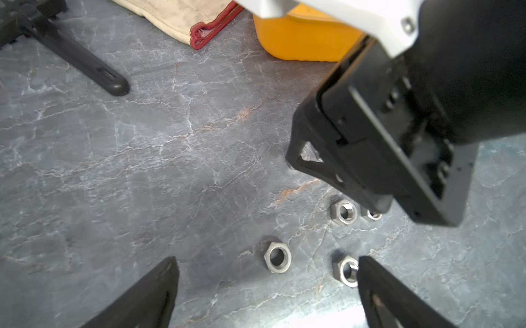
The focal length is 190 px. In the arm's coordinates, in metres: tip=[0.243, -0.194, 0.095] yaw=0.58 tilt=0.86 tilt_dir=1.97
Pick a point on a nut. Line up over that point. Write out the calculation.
Nut: pixel (277, 256)
Going straight down, the gripper lands at: (247, 253)
Gap right in the picture ≈ 0.029 m
Gap up in the picture ≈ -0.003 m
Picture right, in the arm's axes = (cos(yaw), sin(yaw)) = (cos(0.58), sin(0.58)) = (0.836, 0.548)
Picture up, in the arm's axes = (-sin(yaw), cos(yaw)) = (-0.548, 0.836)
Move = gap right * picture right + gap up * picture up = 0.029 * (0.836, 0.548) + (-0.003) * (-0.548, 0.836) = (0.026, 0.013) m
Goal = tip + move = (0.243, -0.194) + (0.026, 0.013) = (0.269, -0.181) m
Length of the move = sqrt(0.026^2 + 0.013^2) = 0.029 m
Lined up already (within 0.02 m)? 0.029 >= 0.02, so no
